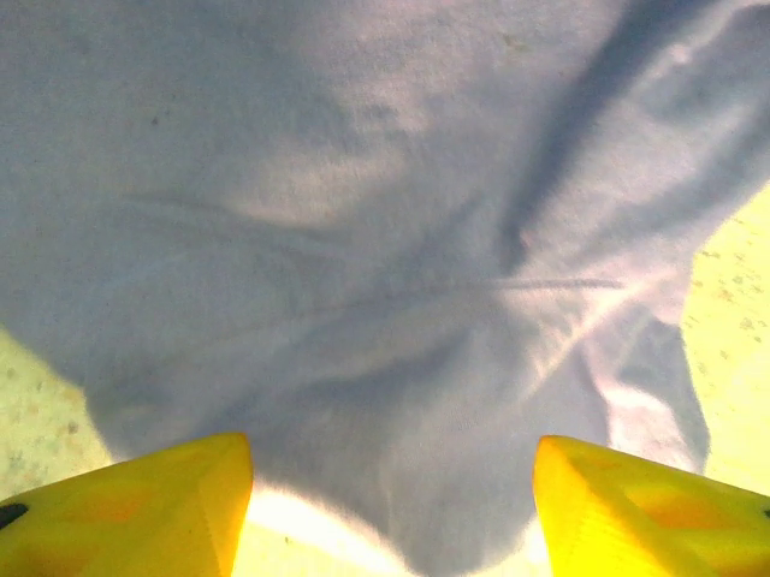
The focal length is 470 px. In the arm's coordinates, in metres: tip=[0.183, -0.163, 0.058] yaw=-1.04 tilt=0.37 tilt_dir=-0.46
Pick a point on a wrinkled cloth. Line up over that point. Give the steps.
Wrinkled cloth: at (380, 237)
Spot straight below the gripper: (343, 366)
Gap right in the image ~ 0.011 m
Gap up in the image ~ 0.036 m
Image right, in the arm's axes = (cos(yaw), sin(yaw)) = (cos(-1.04), sin(-1.04)) = (0.506, -0.862)
Image up, in the arm's axes = (-sin(yaw), cos(yaw)) = (0.862, 0.506)
Move = gap right * image right + gap up * image up = 0.011 * (0.506, -0.862) + 0.036 * (0.862, 0.506) = (0.037, 0.009) m
New position = tip + move = (0.183, -0.163) + (0.037, 0.009) = (0.220, -0.154) m
Length of the move = sqrt(0.037**2 + 0.009**2) = 0.038 m
Already lined up (within 0.02 m)? 0.038 >= 0.02, so no
